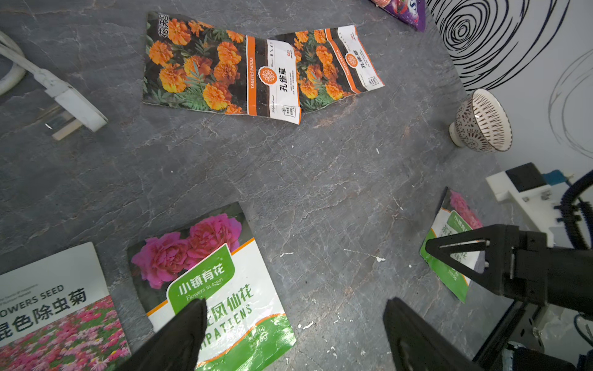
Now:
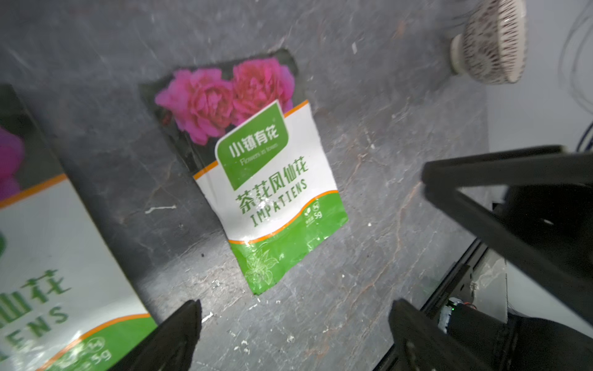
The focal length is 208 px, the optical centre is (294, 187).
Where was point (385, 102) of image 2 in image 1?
[405, 178]
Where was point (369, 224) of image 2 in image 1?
[410, 266]
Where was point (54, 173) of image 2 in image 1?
[250, 237]
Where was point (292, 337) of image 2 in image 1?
[364, 351]
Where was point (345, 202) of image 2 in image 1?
[388, 249]
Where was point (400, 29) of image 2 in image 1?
[406, 131]
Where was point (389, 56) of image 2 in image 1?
[401, 149]
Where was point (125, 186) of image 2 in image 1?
[273, 242]
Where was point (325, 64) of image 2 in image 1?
[362, 164]
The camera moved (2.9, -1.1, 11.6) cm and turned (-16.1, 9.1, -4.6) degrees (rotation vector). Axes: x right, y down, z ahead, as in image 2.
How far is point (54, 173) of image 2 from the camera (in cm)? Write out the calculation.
Match in image 1: (250, 237)
Lens distortion: small
Corrected for the turn = (250, 237) rotated by (16.1, -9.1, 4.6) degrees = (214, 173)
Disparity in x = 214 - 54 = 160 px
Pixels from centre = 214 - 294 = -80 px
Depth = (focal length × move right - pixels from centre × move ahead) / disparity = (208 × 2.9 - (-80) × 11.6) / 160 = (603.2 - (-928)) / 160 = 1531.2 / 160 = 9.6 cm
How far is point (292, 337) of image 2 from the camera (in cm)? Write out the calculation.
Match in image 1: (364, 351)
Lens distortion: small, but non-square pixels can throw off triangulation
Depth ≈ 17.7 cm
